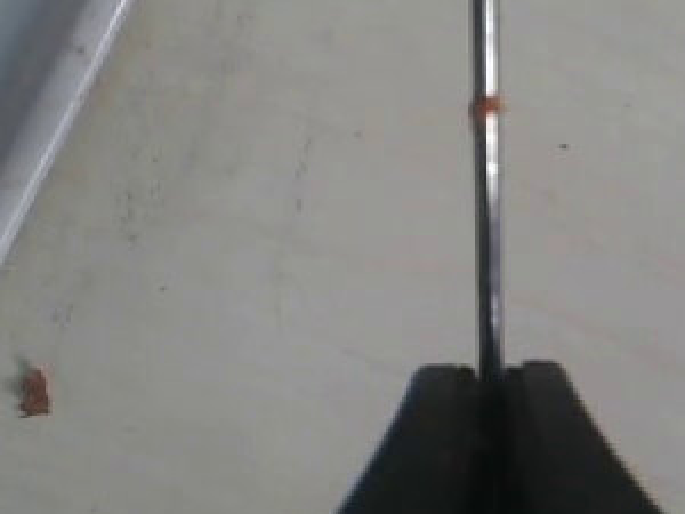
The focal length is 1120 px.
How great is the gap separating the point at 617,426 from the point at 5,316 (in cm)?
10.9

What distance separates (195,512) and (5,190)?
6.5 centimetres

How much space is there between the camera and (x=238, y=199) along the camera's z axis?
7.93 inches

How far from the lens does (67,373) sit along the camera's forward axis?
21.1cm

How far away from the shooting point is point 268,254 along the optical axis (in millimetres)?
201

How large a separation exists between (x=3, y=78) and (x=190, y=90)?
0.111 feet

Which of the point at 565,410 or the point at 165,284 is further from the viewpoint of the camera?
the point at 165,284

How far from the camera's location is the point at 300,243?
0.200 m

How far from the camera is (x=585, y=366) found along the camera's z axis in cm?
18.9

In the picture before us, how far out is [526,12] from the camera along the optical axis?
0.187 m

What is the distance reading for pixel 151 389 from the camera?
207 mm

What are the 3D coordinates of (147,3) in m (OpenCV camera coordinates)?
(-0.035, -0.045, 0.202)

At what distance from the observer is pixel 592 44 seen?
185 millimetres

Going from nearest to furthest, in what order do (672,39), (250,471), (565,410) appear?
(565,410)
(672,39)
(250,471)

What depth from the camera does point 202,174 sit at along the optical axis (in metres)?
0.203

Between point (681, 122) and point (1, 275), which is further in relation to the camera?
point (1, 275)

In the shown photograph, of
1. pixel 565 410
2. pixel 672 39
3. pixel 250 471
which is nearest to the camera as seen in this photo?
pixel 565 410

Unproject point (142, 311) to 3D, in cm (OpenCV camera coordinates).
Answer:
(-3.5, 0.9, 20.7)

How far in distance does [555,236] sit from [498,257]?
0.010 metres

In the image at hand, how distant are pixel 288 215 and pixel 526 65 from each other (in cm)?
4.9

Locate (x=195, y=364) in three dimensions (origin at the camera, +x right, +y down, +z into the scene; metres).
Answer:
(-0.025, 0.018, 0.205)
